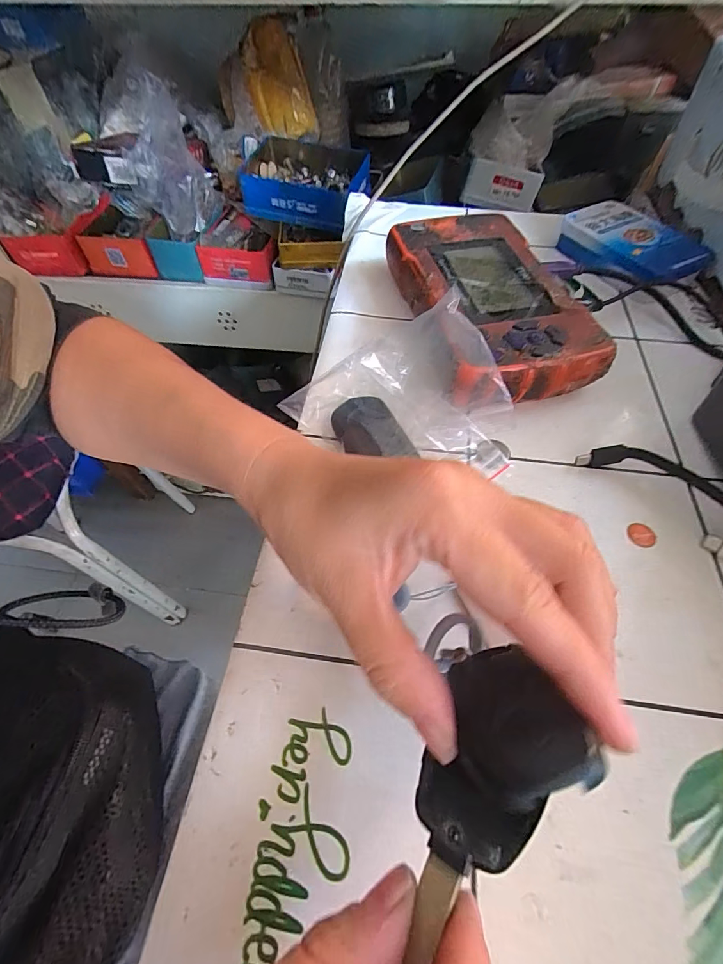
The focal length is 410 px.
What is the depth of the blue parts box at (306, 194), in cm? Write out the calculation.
Endpoints: (244, 164), (367, 192)
Real size ≈ 16.6 cm
Size in the image = sqrt((367 - 244)^2 + (192 - 164)^2) = 126 px
Distance = focal length * real size / size in the image = 410 * 16.6 / 126 = 54.0 cm
